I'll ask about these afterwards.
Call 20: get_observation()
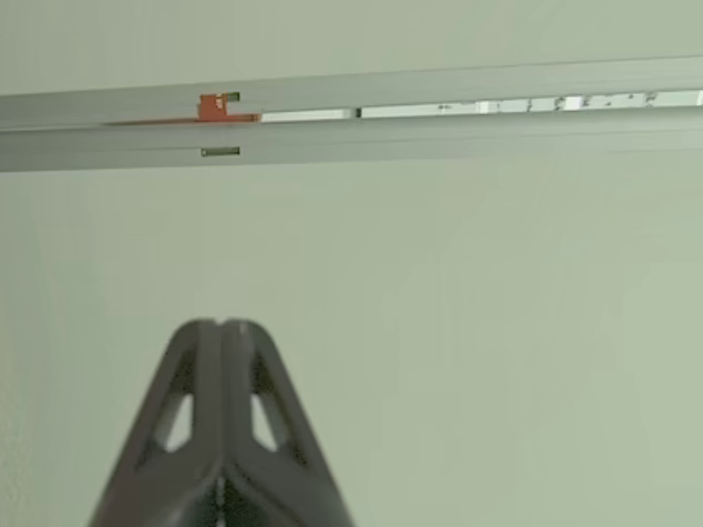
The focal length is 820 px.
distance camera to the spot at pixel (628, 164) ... 79.1 centimeters
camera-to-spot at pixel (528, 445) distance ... 92.7 centimeters
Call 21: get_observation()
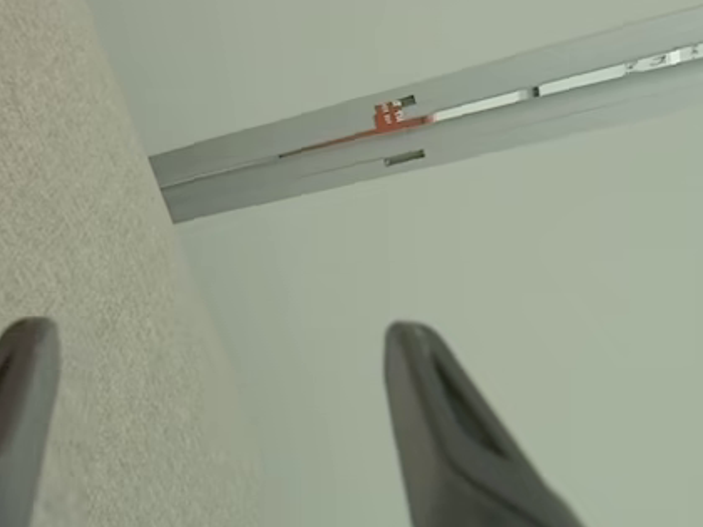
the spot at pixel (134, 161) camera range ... 39.7 centimeters
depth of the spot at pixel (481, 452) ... 8.7 centimeters
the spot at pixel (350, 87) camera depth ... 72.2 centimeters
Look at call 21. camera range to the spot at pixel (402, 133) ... 74.0 centimeters
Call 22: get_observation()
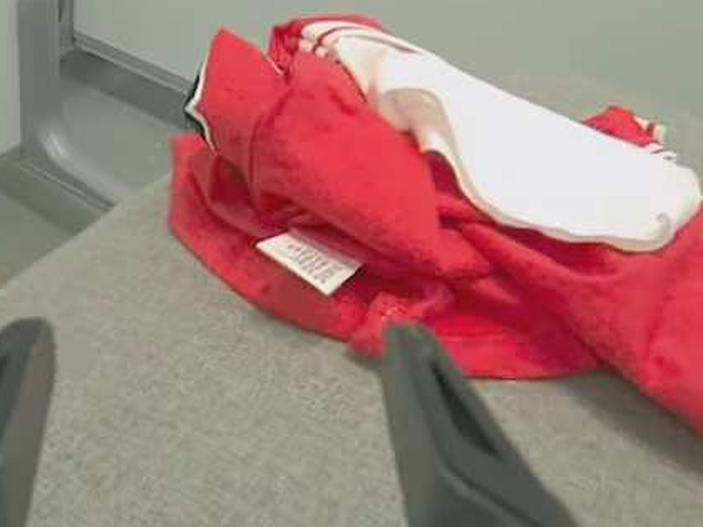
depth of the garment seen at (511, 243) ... 26.6 centimeters
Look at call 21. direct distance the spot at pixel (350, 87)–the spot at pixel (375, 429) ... 36.0 centimeters
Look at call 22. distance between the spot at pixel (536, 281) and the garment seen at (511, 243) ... 1.7 centimeters
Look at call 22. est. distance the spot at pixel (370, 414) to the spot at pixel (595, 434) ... 6.4 centimeters
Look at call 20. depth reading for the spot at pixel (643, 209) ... 81.5 centimeters
